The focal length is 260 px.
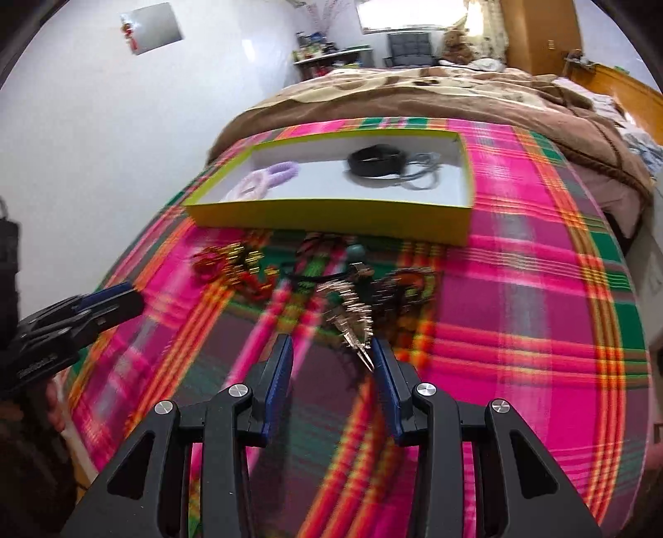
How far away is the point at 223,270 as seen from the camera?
19.4 centimetres

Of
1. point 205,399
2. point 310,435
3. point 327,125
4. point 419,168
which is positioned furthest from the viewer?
point 327,125

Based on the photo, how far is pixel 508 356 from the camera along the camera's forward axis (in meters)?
0.107

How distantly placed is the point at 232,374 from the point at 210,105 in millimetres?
1916

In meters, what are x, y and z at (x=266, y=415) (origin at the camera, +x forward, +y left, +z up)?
(0.070, 0.020, -0.043)

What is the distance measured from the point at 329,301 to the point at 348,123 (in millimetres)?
359

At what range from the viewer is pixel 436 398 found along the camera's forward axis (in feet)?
0.233

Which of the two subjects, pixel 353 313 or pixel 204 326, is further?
pixel 204 326

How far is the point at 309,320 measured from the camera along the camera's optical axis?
15.4cm

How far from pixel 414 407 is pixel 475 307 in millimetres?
85

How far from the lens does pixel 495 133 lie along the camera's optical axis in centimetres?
27.2

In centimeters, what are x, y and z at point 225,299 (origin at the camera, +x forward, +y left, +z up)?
(18.2, 8.0, -1.6)

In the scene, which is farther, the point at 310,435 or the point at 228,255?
the point at 228,255

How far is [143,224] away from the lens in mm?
1164

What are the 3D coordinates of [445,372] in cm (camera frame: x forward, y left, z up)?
(11.4, -5.8, -4.8)

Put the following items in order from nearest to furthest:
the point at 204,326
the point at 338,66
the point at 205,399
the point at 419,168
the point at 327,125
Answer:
1. the point at 205,399
2. the point at 204,326
3. the point at 419,168
4. the point at 327,125
5. the point at 338,66

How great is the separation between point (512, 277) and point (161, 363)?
25.5 cm

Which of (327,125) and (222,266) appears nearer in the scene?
(222,266)

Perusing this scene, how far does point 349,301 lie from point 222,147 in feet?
3.104

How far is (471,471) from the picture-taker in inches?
3.04

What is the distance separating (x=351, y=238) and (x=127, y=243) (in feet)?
4.838

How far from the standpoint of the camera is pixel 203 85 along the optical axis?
122.4cm

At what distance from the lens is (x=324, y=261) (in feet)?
0.601
